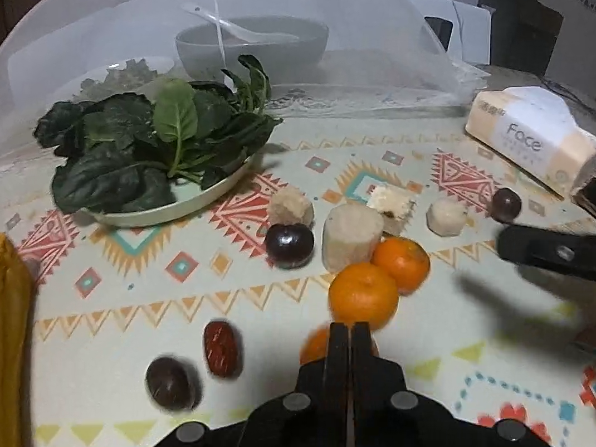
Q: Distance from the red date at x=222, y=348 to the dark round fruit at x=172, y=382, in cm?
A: 3.0 cm
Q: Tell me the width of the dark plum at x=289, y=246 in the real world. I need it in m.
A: 0.029 m
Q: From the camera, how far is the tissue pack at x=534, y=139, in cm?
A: 29.7 cm
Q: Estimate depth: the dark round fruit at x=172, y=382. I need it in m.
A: 0.128 m
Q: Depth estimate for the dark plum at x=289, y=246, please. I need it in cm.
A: 19.6 cm
